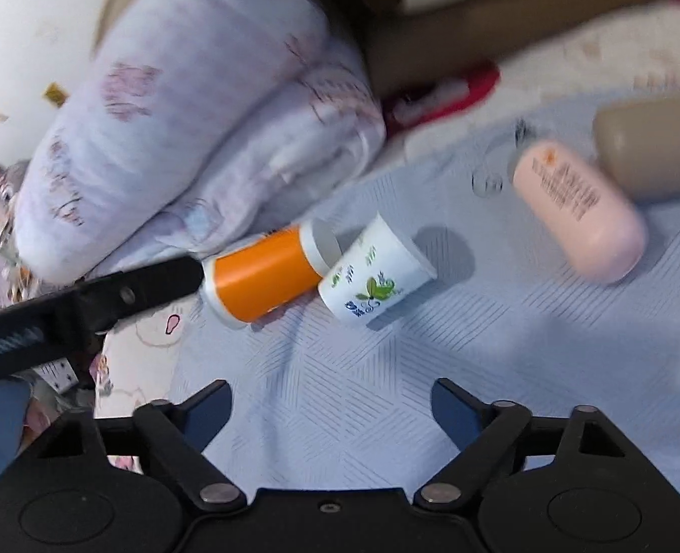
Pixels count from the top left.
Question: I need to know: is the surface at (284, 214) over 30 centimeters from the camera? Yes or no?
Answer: Yes.

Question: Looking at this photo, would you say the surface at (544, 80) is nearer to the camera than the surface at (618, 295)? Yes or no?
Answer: No.

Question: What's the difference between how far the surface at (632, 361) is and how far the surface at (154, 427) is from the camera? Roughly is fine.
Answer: I'd say 11 centimeters.

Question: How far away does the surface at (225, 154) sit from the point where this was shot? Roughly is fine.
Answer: Looks like 44 centimeters.

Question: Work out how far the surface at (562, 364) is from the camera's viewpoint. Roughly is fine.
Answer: Estimated at 22 centimeters.

